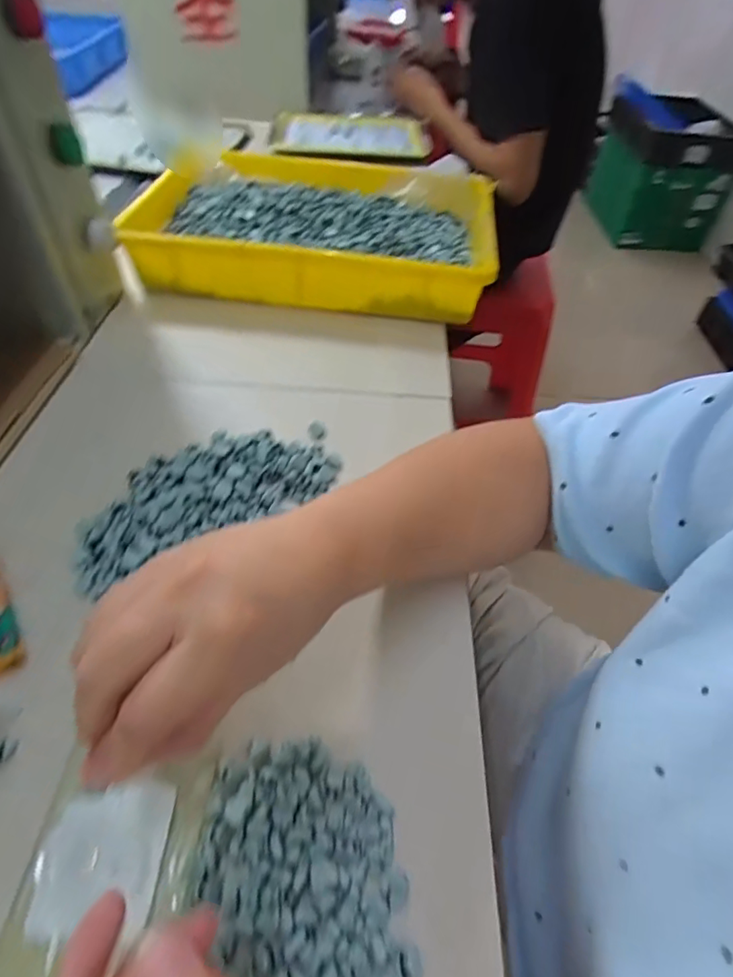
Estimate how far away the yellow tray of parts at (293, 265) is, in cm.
57.7
